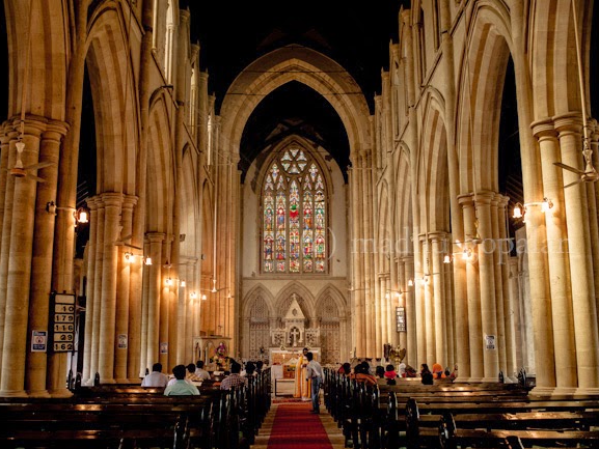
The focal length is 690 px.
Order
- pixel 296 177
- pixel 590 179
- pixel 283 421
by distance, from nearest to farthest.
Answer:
pixel 590 179 < pixel 283 421 < pixel 296 177

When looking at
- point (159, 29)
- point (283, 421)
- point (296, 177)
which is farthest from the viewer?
point (296, 177)

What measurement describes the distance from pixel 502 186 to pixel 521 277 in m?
8.51

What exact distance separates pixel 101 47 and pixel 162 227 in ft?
23.7

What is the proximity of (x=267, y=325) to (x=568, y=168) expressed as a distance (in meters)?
35.8

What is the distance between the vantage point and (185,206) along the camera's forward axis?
26.9m

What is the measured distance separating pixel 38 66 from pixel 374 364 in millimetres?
23051

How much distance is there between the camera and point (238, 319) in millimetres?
42663

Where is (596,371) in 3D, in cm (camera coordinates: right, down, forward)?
(436, 217, 1022)

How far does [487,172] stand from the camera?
53.4 feet

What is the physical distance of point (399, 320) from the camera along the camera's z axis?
83.6ft

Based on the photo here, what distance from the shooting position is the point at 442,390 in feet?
36.5

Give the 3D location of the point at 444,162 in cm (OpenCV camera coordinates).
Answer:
(434, -186, 2073)

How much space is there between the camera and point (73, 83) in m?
12.1

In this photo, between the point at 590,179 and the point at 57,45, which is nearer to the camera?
the point at 590,179

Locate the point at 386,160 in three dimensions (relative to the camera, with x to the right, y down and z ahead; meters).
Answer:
(3.61, -2.66, 28.73)

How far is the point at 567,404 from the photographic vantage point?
789cm

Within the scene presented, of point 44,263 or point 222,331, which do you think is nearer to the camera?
point 44,263

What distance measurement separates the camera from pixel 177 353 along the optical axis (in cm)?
2208

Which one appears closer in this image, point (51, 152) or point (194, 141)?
point (51, 152)

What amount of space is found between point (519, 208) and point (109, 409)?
7506 mm

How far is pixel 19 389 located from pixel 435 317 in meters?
13.1

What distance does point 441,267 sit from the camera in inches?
817
